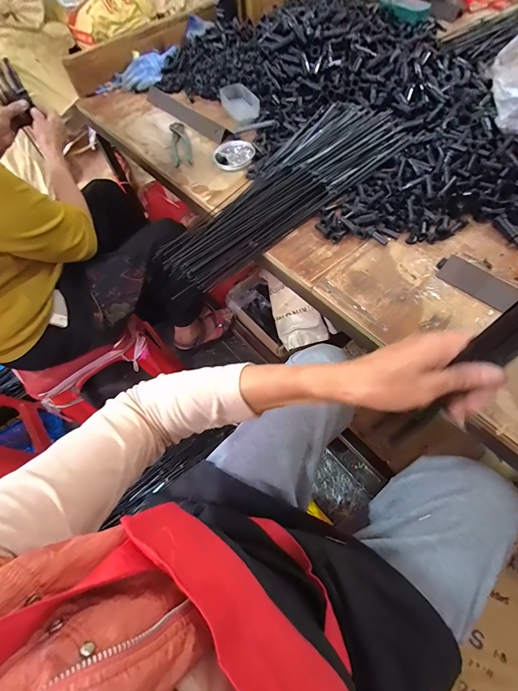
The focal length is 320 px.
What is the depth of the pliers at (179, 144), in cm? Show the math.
Edge pixels: (175, 121), (179, 166)
Physical span across the view ≈ 10.4 cm
Apparent span = √((179 − 175)² + (166 − 121)²) = 45 px
Depth = focal length × physical span ÷ apparent span = 320 × 10.4 ÷ 45 = 74.0 cm
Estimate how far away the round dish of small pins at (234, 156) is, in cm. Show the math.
Edge pixels: (212, 155), (255, 154)
Physical span across the view ≈ 9.5 cm
Apparent span = √((255 − 212)² + (155 − 154)²) = 43 px
Depth = focal length × physical span ÷ apparent span = 320 × 9.5 ÷ 43 = 70.7 cm
